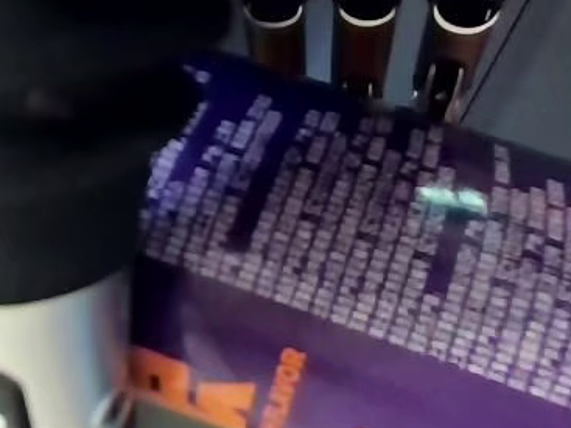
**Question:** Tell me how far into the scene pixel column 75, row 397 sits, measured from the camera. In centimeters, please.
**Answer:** 7.3 cm

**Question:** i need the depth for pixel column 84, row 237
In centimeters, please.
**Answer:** 6.0 cm

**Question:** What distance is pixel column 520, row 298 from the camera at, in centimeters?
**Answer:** 8.5 cm

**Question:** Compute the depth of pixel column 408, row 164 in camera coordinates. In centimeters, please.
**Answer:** 9.4 cm

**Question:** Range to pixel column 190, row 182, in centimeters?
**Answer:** 9.1 cm

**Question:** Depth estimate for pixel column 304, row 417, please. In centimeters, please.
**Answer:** 8.7 cm

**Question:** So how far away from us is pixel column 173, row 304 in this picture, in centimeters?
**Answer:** 8.7 cm

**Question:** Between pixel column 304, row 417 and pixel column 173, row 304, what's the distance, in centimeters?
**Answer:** 3.2 cm

